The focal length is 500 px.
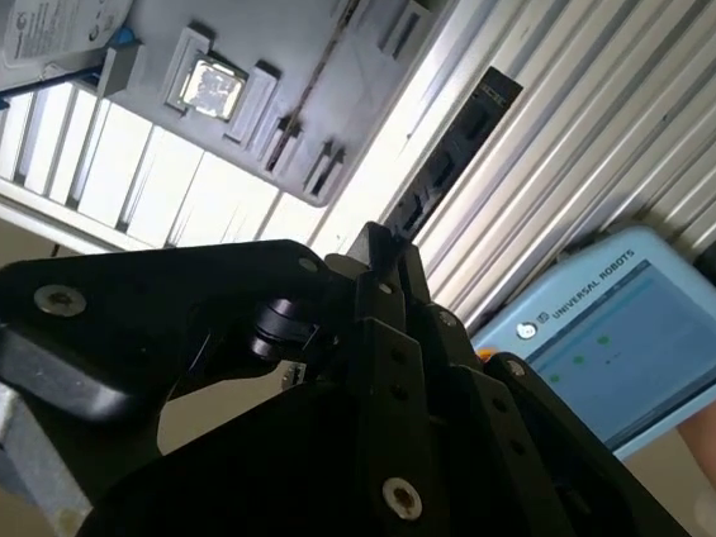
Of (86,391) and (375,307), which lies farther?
(375,307)

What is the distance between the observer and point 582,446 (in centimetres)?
9.3

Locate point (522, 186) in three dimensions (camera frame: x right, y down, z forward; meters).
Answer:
(0.129, -0.064, 0.388)

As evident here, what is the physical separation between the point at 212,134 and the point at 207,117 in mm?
13

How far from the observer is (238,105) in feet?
1.12

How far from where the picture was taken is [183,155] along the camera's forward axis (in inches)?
14.80

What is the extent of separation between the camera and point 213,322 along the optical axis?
9.3 cm

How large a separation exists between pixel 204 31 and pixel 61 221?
0.660ft

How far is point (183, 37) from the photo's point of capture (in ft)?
1.05

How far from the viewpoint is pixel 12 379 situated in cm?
6.7

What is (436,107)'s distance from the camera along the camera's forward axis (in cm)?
35.7

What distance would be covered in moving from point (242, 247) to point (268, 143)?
26.8 cm

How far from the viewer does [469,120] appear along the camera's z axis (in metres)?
0.13

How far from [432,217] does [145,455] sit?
0.35m

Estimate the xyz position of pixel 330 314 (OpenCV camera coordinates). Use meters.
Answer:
(-0.006, 0.010, 0.110)

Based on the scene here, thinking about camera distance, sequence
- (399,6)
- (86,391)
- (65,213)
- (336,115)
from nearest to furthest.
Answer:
(86,391)
(399,6)
(336,115)
(65,213)

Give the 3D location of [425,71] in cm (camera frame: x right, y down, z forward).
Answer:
(4.7, -13.6, 34.5)

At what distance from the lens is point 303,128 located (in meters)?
0.36

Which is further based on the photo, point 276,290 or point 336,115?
point 336,115

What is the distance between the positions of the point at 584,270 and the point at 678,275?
0.08 metres

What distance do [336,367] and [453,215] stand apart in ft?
1.04

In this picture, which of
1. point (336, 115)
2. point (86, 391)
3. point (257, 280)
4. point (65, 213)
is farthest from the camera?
point (65, 213)

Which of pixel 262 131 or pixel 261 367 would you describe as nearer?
pixel 261 367
